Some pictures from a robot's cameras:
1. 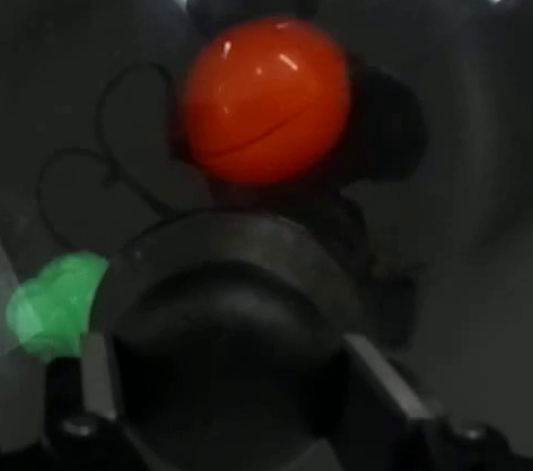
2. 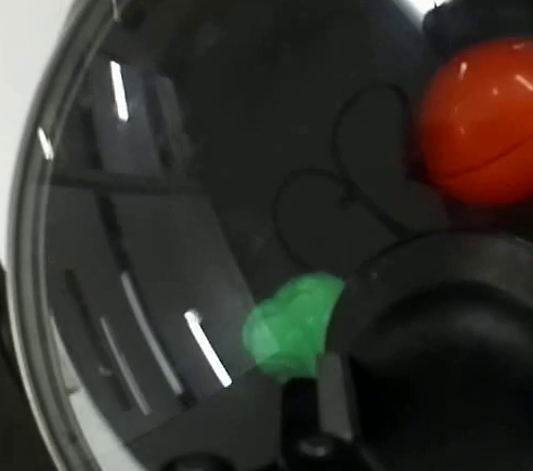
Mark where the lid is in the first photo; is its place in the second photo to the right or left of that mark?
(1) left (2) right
(2) right
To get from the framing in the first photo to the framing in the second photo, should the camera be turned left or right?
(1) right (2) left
(2) left
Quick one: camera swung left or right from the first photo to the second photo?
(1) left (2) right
(1) left
